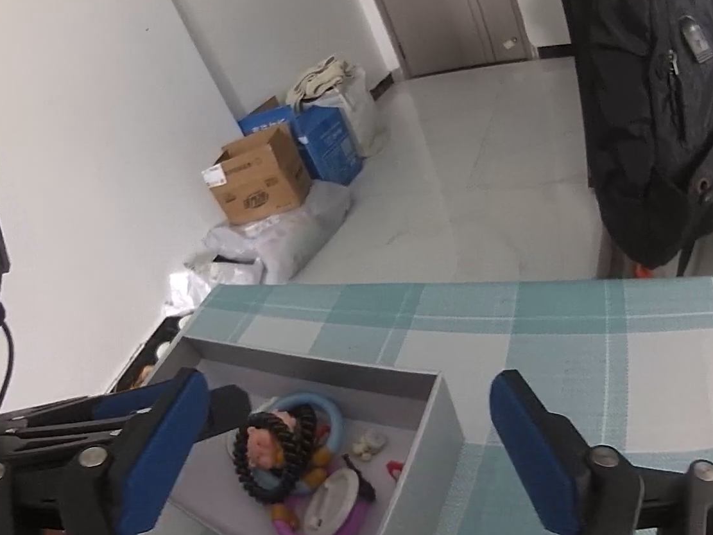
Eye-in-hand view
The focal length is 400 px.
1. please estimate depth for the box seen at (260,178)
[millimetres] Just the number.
1118
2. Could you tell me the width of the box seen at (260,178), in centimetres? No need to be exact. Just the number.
29
